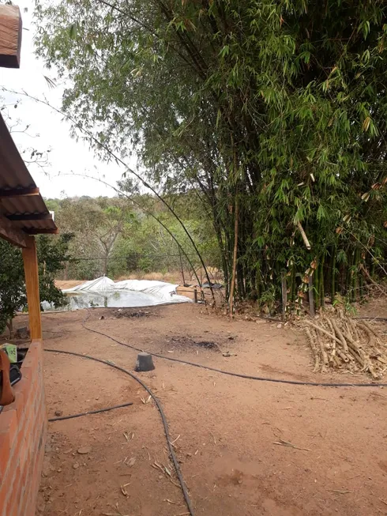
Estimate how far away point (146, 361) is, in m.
3.44
